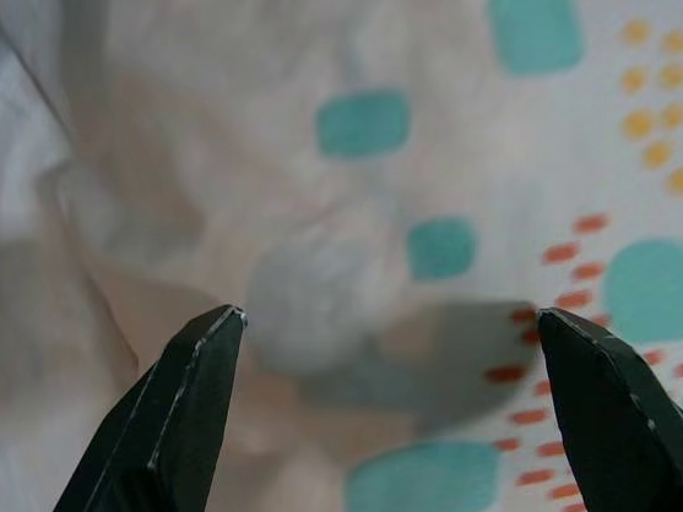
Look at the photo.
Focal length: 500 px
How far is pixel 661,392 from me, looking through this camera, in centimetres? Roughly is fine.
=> about 8 centimetres
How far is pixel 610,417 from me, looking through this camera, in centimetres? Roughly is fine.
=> about 8 centimetres
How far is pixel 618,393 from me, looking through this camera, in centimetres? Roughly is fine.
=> about 8 centimetres
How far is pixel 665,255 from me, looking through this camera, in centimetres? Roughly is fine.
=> about 11 centimetres
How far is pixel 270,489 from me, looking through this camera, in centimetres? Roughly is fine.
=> about 13 centimetres
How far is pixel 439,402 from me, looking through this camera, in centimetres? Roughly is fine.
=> about 11 centimetres
